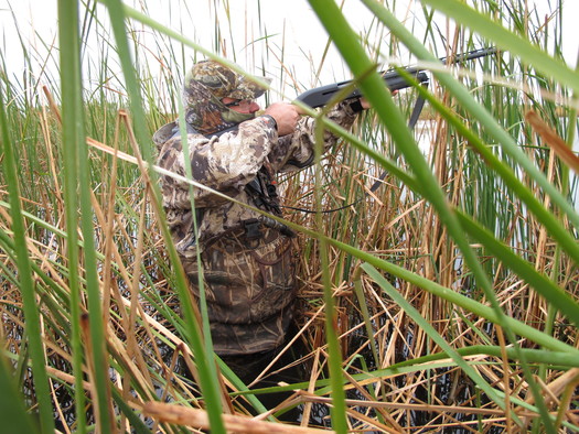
The hunter @ column 246, row 180 — depth? Answer in a sentence.
Relative to the camera, the hunter @ column 246, row 180 sits at a depth of 2.3 m.
Compute the norm of the vector from the camouflage hat @ column 224, row 80 to the hunter @ column 246, row 180. Answer in a sentence.
The distance from the camouflage hat @ column 224, row 80 to the hunter @ column 246, row 180 is 0.4 m.
What's the depth to the point at column 281, row 109? Answer in a sentence.
The depth of the point at column 281, row 109 is 2.5 m.
Depth to the camouflage hat @ column 224, row 80, please. Answer in a sentence.
In this image, the depth of the camouflage hat @ column 224, row 80 is roughly 2.4 m.
